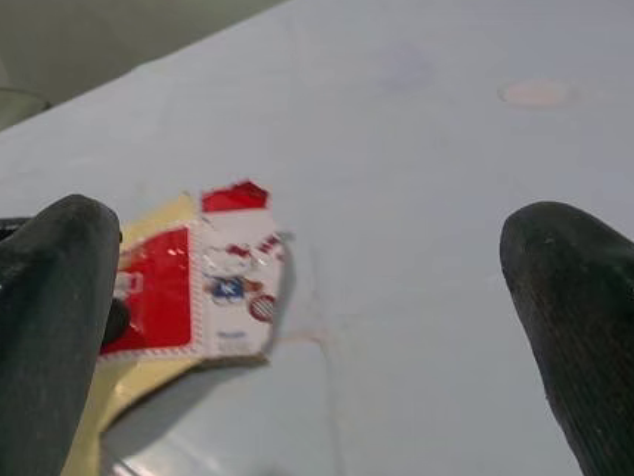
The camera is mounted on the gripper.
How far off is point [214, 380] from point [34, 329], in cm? About 18.3 cm
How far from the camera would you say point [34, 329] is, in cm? About 6.6 cm
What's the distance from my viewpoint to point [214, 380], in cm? About 24.3 cm
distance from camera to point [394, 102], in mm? About 439 mm
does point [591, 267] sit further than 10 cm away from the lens No
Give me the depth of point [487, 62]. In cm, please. About 47.8 cm
